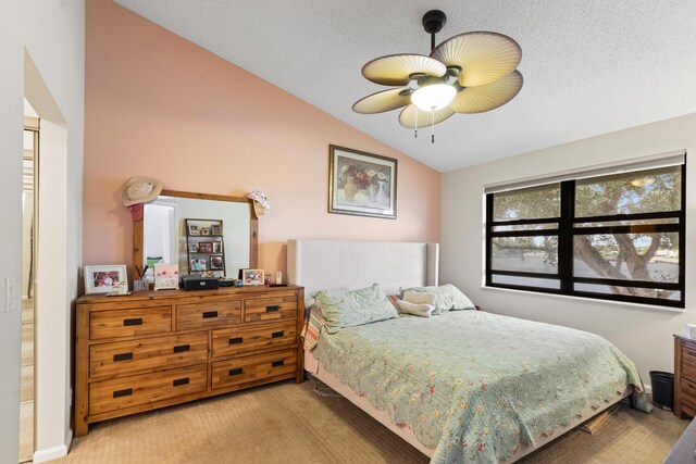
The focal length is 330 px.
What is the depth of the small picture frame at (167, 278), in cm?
277.7
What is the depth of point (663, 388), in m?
2.738
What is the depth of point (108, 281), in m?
2.557
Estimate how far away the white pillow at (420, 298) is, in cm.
362.3
